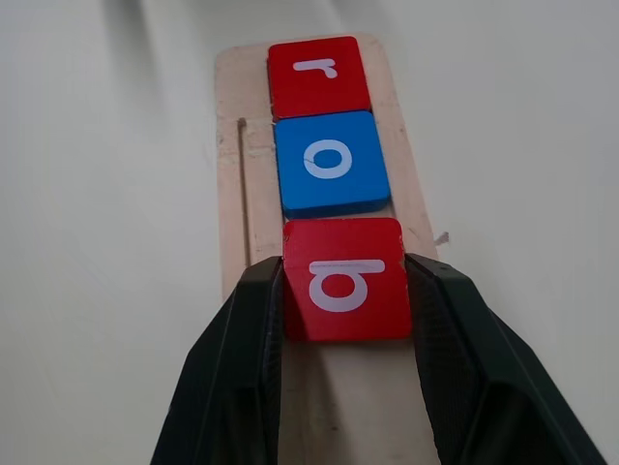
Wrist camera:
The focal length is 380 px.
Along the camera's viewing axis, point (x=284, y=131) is 0.111 m out.
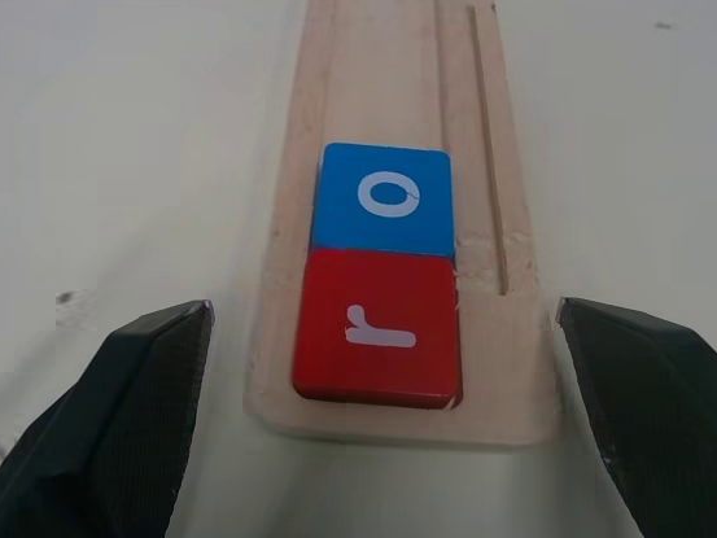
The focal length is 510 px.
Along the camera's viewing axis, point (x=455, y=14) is 0.161 m out.
